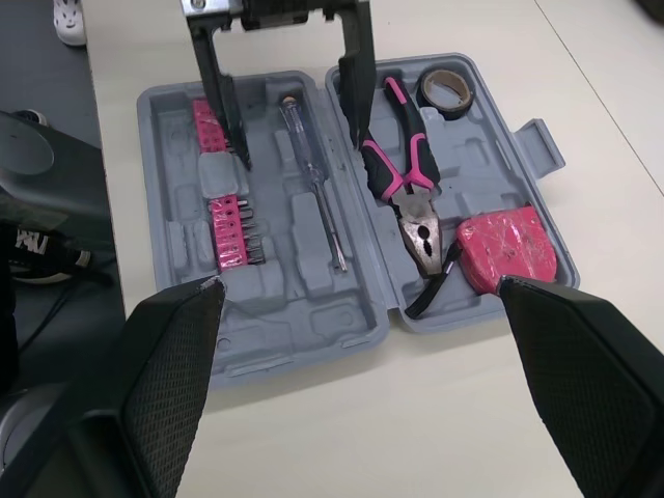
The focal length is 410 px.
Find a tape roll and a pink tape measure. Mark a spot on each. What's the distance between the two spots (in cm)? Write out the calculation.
Tape roll: at (449, 89), depth ≈ 31.4 cm
Pink tape measure: at (510, 249), depth ≈ 25.0 cm
Offset in the image plane ≈ 12.6 cm
Depth offset = 31.4 - 25.0 = 6.4 cm
Distance = sqrt(offset in the image plane^2 + depth offset^2) = sqrt(12.6^2 + 6.4^2) = 14.1 cm
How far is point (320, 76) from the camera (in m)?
0.31
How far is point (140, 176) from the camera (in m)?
0.26
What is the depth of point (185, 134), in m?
0.27
